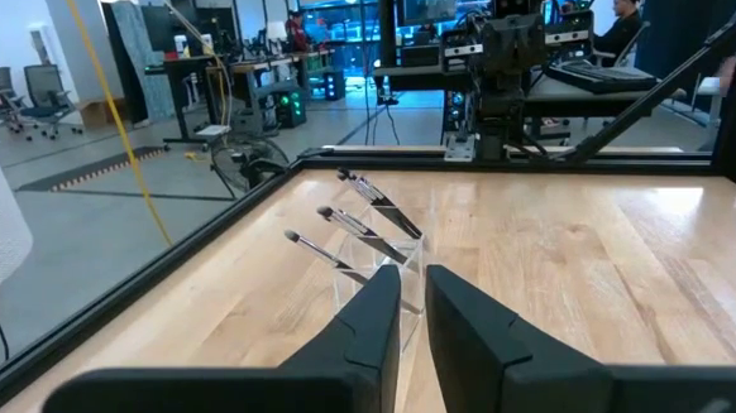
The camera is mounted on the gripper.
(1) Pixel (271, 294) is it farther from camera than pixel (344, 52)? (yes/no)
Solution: No
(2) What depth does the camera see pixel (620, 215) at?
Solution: 1.7ft
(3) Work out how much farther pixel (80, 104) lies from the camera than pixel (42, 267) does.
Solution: 8.3ft
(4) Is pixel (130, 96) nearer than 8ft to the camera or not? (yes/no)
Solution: No
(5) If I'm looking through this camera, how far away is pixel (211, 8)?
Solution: 13.7ft
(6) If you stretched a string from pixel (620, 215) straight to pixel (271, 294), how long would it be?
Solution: 1.5ft
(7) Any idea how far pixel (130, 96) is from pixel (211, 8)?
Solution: 4.5ft
